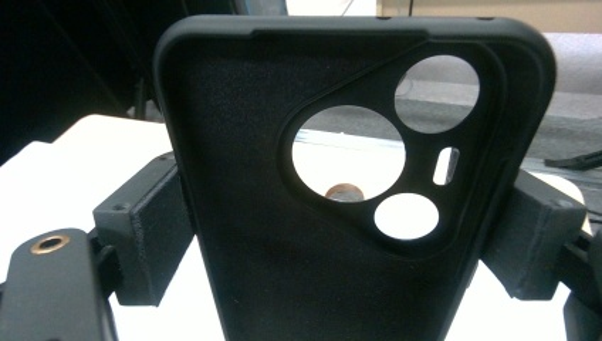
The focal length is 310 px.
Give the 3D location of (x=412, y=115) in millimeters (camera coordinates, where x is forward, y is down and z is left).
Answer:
(1394, -252, -510)

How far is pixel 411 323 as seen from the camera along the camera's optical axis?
0.10 metres

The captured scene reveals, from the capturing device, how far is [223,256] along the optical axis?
92 millimetres

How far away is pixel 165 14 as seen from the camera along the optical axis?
3.981 feet

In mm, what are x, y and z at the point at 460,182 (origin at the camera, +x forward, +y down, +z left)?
(76, 3, -40)

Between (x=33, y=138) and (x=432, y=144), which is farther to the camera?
(x=33, y=138)

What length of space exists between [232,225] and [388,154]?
1.161 ft

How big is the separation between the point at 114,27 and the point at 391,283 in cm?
154.4

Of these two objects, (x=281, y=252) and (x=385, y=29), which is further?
(x=281, y=252)

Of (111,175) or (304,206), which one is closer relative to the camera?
(304,206)

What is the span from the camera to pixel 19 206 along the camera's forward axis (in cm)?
44.0

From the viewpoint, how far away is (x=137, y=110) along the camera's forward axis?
143.1cm

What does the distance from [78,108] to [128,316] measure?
49.40 inches

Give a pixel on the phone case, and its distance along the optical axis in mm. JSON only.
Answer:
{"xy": [284, 235], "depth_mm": 86}

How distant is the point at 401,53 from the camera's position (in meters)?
0.06

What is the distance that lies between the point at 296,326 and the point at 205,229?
47 millimetres

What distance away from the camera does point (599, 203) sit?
3.257ft

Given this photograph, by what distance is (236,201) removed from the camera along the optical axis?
3.26 inches
